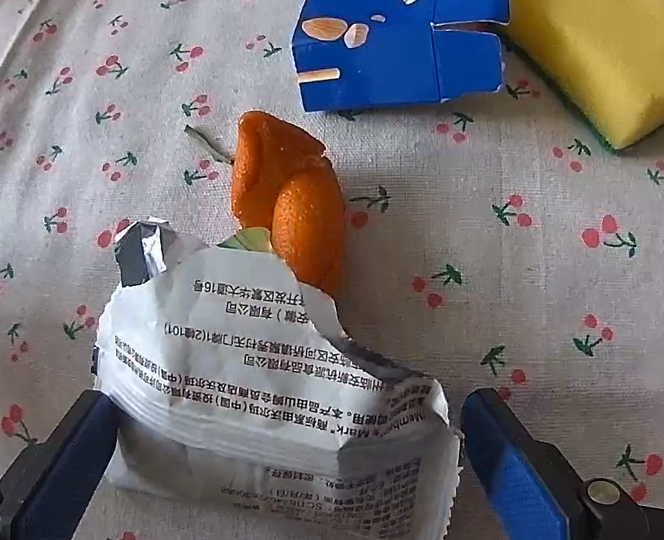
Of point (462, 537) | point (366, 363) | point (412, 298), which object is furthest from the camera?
point (412, 298)

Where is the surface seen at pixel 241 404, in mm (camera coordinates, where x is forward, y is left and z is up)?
(88, 17, -26)

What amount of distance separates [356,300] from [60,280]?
0.331 ft

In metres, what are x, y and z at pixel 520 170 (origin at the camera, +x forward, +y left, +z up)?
(0.139, -0.059, 0.031)

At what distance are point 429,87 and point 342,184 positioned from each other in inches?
1.58

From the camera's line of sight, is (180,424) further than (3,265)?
No

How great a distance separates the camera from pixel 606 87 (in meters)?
0.119

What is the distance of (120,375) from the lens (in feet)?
0.322

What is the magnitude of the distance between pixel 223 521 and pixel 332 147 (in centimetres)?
11.7

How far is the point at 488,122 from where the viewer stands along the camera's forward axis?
0.146 m

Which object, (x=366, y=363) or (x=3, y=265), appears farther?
(x=3, y=265)

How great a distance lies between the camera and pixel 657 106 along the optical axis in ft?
0.369

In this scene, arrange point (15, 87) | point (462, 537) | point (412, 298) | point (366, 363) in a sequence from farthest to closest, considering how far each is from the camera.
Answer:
point (15, 87) → point (412, 298) → point (462, 537) → point (366, 363)

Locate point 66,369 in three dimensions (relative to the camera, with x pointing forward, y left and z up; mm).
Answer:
(134, 85, -32)

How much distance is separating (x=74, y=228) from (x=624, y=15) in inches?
8.09

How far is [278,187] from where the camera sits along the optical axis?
0.416 feet

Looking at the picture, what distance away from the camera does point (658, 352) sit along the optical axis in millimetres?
115

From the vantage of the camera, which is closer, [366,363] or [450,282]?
[366,363]

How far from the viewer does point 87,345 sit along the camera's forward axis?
0.136 m

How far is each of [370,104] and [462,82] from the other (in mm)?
31

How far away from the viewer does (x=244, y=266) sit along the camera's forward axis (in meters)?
0.087

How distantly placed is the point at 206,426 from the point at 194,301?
2.6cm

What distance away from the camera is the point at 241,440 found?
3.53 inches
